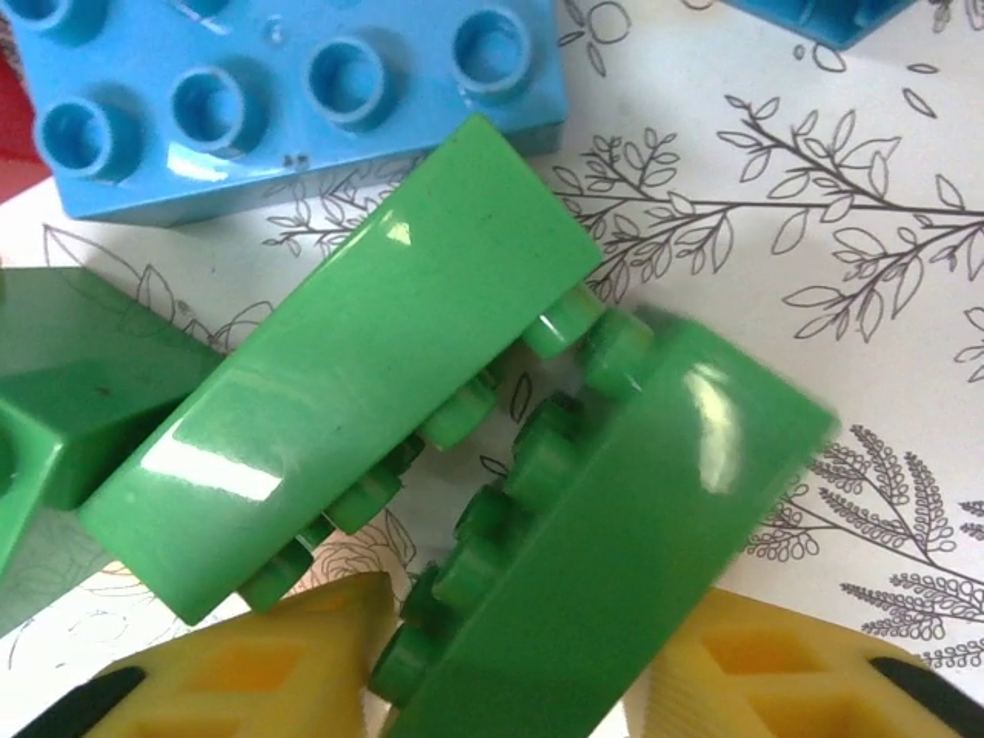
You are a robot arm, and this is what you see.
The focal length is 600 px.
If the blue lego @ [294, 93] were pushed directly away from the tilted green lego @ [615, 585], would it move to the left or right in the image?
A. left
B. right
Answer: A
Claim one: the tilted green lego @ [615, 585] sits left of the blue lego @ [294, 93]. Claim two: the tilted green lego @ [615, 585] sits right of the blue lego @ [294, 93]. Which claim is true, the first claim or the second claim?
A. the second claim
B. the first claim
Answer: A
